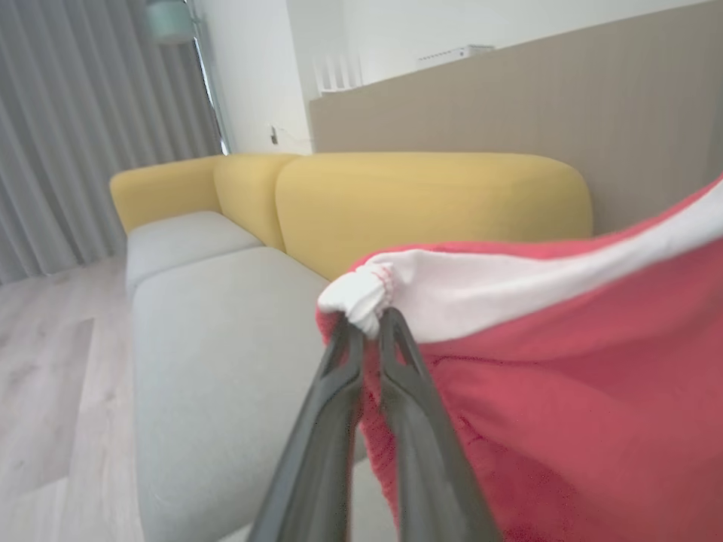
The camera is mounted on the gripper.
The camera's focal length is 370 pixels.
For the point at 176,31 and the point at 322,136, how much farther from the camera is the first? Use feet.
Approx. 2.9 ft.

Is the point at 303,76 less than 3 ft out from the lens? Return a boolean.
False

Tell me whether the point at 360,22 is closer to the camera than the point at 536,106. Return a boolean.
False

How far away from the viewer does the point at 264,147 sit? Use feet.
Approx. 8.0 ft.

How far does the point at 24,312 lie from the point of view of this shot? Use feet.
Approx. 7.2 ft.

For the log: distance between the point at 264,147 and the point at 176,31? Use feet.
Approx. 3.7 ft.

